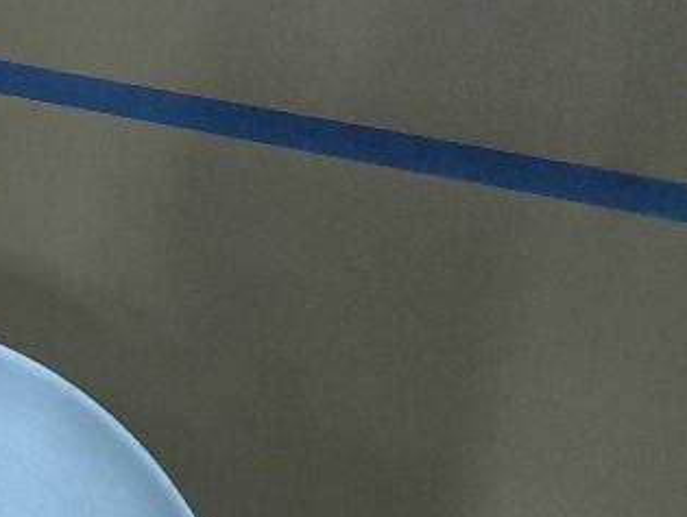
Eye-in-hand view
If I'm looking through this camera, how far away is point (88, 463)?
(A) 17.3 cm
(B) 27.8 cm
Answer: B
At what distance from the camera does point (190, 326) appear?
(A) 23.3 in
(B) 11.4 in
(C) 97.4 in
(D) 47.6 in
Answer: B
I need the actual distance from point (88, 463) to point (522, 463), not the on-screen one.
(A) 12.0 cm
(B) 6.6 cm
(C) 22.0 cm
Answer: A
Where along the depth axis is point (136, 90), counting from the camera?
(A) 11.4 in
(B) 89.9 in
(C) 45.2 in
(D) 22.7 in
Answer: A
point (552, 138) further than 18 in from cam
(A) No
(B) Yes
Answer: A
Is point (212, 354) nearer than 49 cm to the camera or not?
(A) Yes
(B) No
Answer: A
